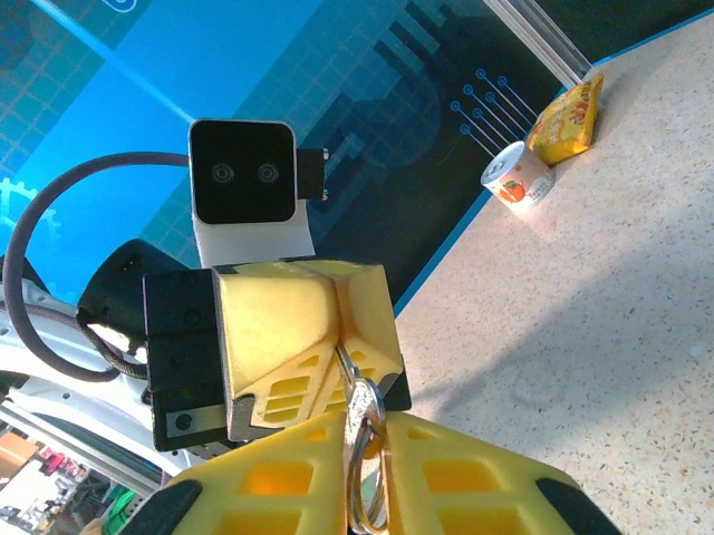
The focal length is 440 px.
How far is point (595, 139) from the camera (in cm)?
55.5
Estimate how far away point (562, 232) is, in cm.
48.1
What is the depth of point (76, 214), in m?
0.669
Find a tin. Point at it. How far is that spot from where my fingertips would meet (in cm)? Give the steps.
Where the fingertips would meet: at (365, 434), depth: about 9.3 cm
Tin: at (517, 177), depth: about 55.9 cm
Forward = object depth - fingertip depth = 55.9 - 9.3 = 46.6 cm
Right of the fingertips: about 20.2 cm
Down from the fingertips: about -15.6 cm
Straight-line distance = sqrt(forward^2 + right^2 + down^2) = sqrt(46.6^2 + 20.2^2 + (-15.6)^2) = 53.1 cm
